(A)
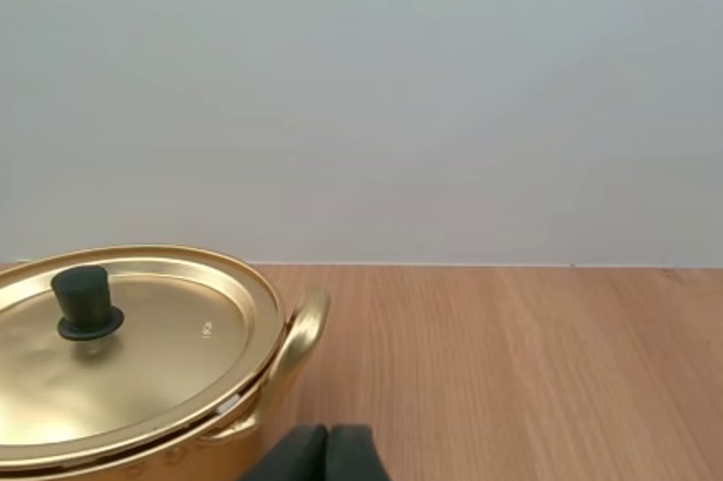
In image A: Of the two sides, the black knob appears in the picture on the left.
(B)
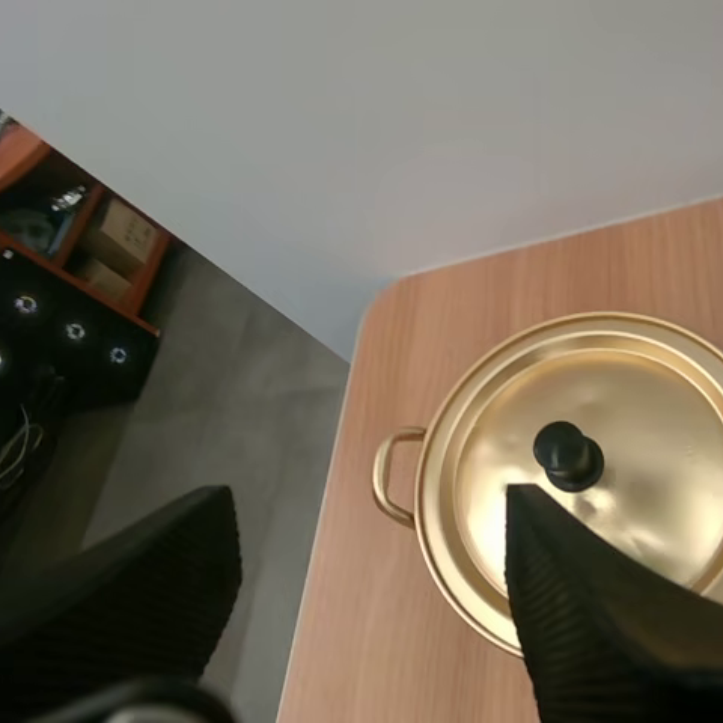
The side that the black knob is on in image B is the right.
